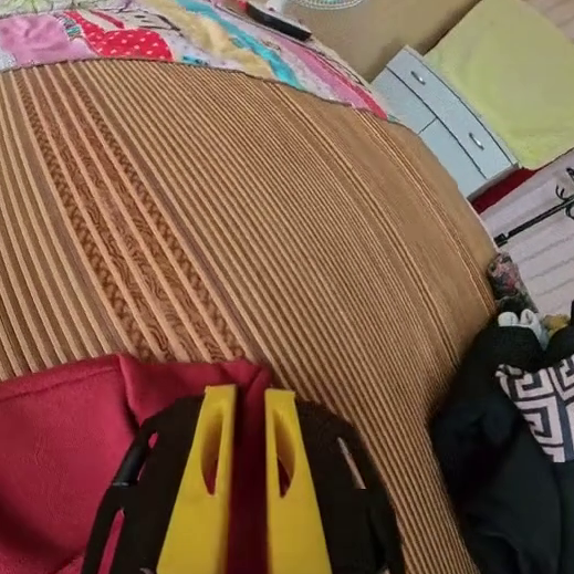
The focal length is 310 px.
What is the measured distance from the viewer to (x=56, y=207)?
0.578 feet

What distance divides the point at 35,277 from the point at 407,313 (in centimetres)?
35.1

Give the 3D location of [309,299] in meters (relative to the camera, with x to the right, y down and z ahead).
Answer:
(0.018, 0.010, 0.263)

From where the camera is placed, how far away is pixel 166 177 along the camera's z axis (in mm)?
245

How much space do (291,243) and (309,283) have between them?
0.135 ft

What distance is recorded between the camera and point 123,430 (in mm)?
120

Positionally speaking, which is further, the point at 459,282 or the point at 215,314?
the point at 459,282

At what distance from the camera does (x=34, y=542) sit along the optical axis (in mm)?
72

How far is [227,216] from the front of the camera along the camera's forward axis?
25.9 centimetres

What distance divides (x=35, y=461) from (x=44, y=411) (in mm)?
24

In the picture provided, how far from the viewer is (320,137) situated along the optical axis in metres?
0.469

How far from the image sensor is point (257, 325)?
21.7cm

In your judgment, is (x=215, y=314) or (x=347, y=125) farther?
(x=347, y=125)

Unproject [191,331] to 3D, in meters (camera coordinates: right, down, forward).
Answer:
(-0.058, 0.025, 0.185)

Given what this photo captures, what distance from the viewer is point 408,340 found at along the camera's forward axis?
330 mm

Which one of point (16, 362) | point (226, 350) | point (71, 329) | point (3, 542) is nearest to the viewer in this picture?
point (3, 542)

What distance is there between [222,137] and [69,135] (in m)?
0.153

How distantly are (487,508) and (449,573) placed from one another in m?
0.102

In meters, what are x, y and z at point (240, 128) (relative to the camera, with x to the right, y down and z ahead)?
(-0.048, -0.188, 0.354)

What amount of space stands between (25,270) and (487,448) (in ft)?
1.215

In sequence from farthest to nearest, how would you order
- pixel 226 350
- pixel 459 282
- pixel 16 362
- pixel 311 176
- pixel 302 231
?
pixel 459 282
pixel 311 176
pixel 302 231
pixel 226 350
pixel 16 362

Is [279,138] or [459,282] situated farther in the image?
[459,282]

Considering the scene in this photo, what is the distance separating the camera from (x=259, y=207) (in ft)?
0.942
